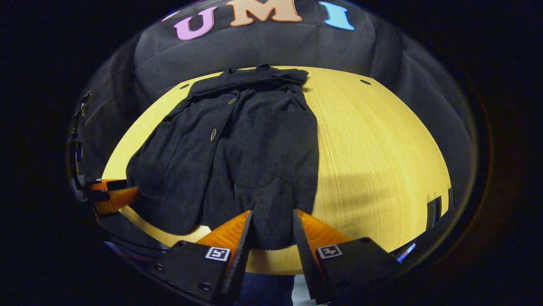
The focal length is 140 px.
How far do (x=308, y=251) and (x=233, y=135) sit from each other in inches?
8.11

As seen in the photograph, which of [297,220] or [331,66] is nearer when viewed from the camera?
[297,220]

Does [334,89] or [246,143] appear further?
[334,89]

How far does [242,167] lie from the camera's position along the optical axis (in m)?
0.177

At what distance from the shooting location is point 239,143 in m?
0.204

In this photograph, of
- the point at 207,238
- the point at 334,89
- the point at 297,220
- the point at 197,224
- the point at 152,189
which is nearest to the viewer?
the point at 207,238

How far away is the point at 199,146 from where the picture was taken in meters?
0.207

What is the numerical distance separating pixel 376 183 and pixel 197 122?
34.5 cm

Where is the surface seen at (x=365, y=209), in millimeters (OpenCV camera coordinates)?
(122, 62, 137)

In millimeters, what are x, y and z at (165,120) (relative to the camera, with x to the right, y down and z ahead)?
(-275, -140, 276)

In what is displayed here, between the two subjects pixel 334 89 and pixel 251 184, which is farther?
pixel 334 89

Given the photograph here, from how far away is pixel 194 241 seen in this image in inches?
5.18

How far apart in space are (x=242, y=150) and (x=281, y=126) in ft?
0.258

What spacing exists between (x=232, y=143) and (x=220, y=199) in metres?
0.095

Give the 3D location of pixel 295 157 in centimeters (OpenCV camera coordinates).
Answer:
(3.7, -1.5, 18.5)

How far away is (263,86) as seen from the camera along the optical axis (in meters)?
0.301

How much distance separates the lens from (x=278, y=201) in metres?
0.141

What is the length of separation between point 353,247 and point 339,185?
0.114m

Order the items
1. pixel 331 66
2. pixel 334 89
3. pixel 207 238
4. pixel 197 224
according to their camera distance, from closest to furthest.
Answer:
1. pixel 207 238
2. pixel 197 224
3. pixel 334 89
4. pixel 331 66

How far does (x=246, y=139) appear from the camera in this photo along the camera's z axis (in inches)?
8.12

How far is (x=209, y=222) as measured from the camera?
0.143m

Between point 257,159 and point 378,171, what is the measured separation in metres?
0.184

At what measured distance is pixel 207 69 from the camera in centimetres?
55.1
